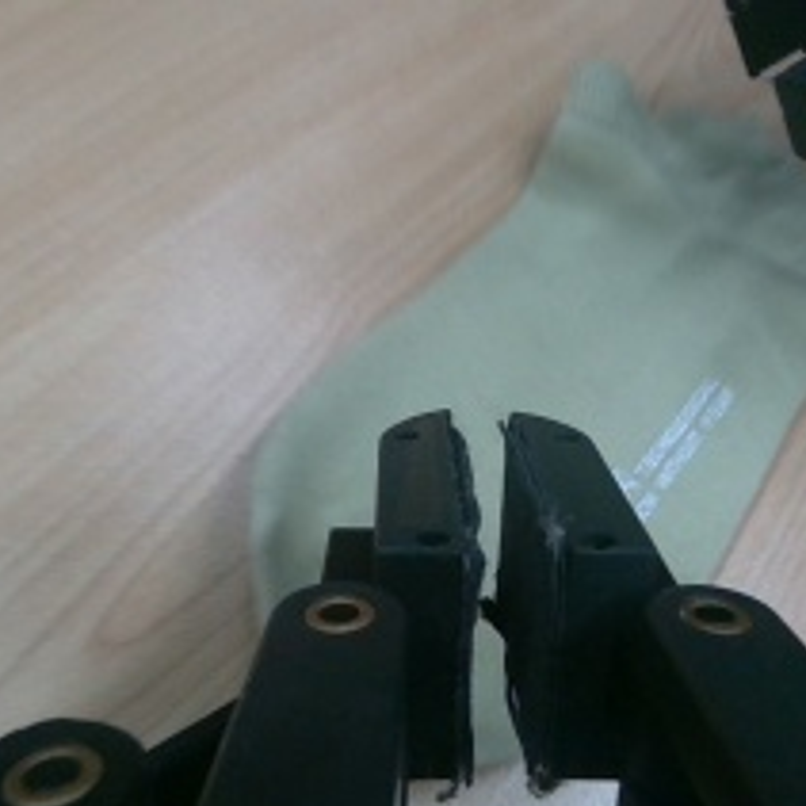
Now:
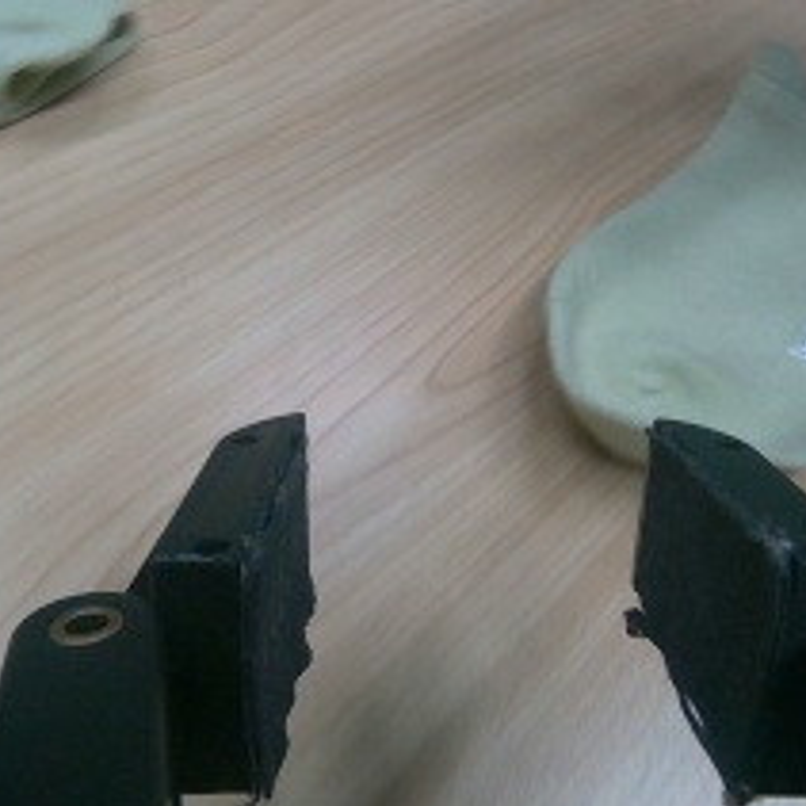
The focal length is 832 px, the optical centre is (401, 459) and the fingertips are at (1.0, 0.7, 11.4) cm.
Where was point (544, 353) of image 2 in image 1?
[248, 570]
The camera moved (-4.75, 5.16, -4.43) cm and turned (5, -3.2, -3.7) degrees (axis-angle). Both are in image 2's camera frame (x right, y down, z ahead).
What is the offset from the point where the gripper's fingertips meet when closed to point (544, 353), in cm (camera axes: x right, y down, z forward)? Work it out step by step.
In image 1: (248, 570)
Lens distortion: small
Corrected for the turn = (248, 570) rotated by (-5, 3.2, 3.7) degrees = (284, 635)
Shift in y = 635 − 353 = 282 px
Pixels from centre = 635 − 459 = 176 px
Depth = (focal length × move down − pixels from centre × move ahead) / shift = (832 × 5.16 − 176 × (-4.43)) / 282 = (4293.12 − (-779.68)) / 282 = 5072.8 / 282 = 18.0 cm
Right of the camera = (x − centre x) × depth / focal length = (544 − 401) × 18.0 / 832 = 3.1 cm
Down from the camera = (y − centre y) × depth / focal length = (353 − 459) × 18.0 / 832 = -2.3 cm
From the fingertips = (right, down, depth) − fingertips = (3.1, -2.3, 18.0) − (1.0, 0.7, 11.4) = (2.1, -3.0, 6.6) cm
Between the fingers? no
